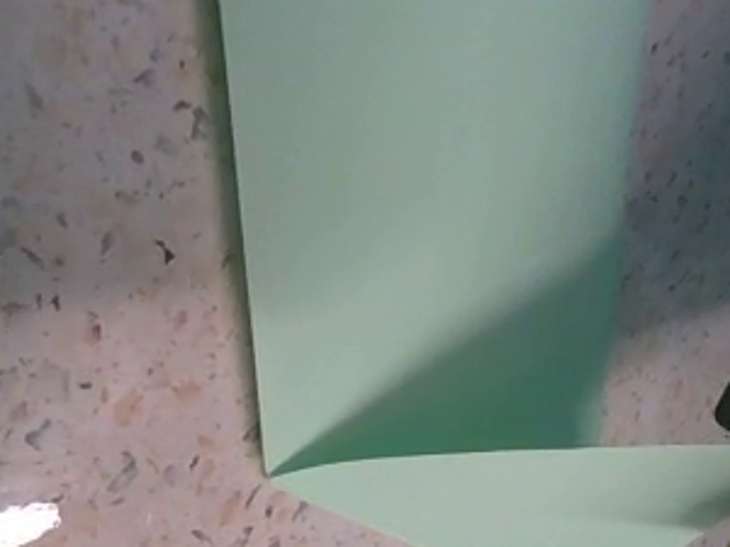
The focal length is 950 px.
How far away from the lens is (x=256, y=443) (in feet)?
0.426

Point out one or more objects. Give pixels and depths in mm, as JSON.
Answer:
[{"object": "long folded strip", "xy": [431, 120], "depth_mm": 141}]

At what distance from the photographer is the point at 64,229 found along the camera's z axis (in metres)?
0.098

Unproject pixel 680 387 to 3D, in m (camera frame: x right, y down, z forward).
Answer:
(0.079, 0.029, 0.246)

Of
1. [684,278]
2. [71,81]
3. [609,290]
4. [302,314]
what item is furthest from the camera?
[684,278]

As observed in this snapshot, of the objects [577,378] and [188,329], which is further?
[577,378]

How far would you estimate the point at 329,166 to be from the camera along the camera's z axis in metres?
0.127

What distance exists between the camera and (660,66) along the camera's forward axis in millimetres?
191

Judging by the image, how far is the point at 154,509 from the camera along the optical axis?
118 mm

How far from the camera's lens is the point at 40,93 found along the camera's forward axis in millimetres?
93

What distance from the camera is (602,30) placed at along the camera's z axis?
0.560 ft

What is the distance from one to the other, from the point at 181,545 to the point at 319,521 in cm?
2.8

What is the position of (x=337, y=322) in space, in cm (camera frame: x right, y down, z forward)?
(-0.4, 0.7, 13.6)

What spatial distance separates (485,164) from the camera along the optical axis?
15.4cm

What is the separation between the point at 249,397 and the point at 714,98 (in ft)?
0.448

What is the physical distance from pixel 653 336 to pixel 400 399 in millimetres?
93

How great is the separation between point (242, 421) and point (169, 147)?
1.57 inches

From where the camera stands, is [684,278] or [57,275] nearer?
[57,275]
